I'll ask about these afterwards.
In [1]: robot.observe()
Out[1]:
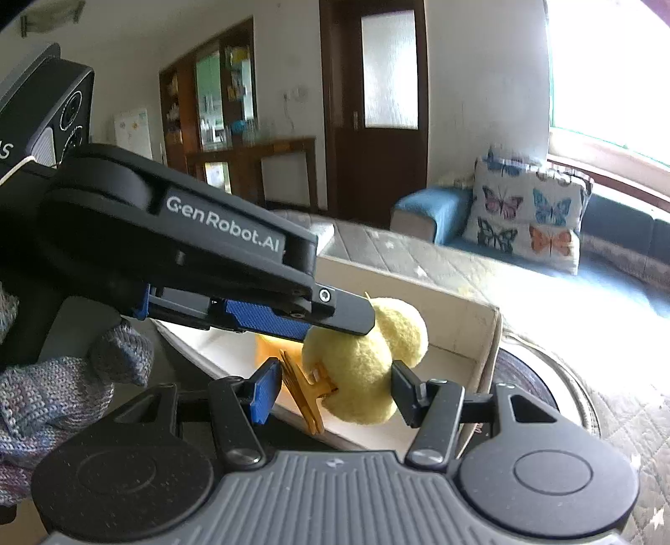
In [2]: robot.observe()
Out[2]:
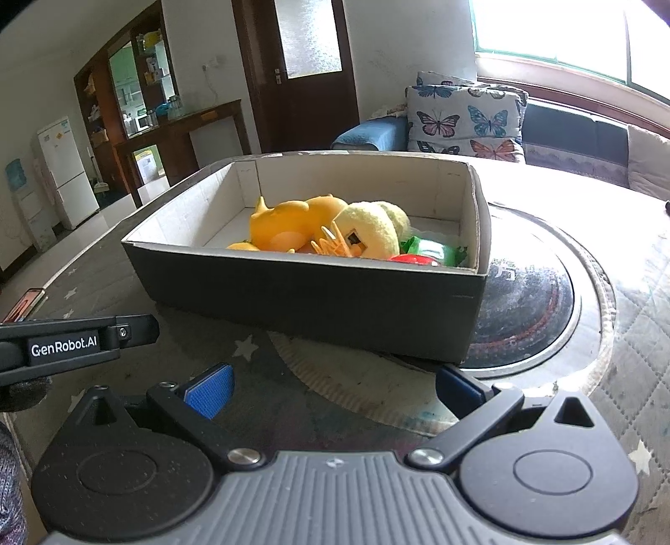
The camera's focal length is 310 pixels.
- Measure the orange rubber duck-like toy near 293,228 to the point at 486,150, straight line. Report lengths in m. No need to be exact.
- About 1.4m
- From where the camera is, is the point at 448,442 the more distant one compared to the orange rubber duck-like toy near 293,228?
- No
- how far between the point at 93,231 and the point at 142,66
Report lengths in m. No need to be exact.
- About 1.8m
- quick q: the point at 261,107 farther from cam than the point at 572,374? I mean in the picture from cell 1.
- Yes
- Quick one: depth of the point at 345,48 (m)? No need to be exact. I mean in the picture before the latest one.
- About 1.9m
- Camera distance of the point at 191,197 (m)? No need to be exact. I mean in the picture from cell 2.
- About 0.3m
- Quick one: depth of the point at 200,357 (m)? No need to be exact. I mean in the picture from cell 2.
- About 0.2m
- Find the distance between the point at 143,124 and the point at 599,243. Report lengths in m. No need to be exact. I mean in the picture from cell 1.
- About 4.6m
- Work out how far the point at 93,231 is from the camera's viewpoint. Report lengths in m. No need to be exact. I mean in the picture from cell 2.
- About 2.6m
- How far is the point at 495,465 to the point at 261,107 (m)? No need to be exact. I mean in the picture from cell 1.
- About 3.0m
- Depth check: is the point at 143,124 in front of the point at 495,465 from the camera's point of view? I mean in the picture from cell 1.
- No
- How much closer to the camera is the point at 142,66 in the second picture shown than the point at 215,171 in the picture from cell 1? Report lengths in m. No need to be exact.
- 1.9m
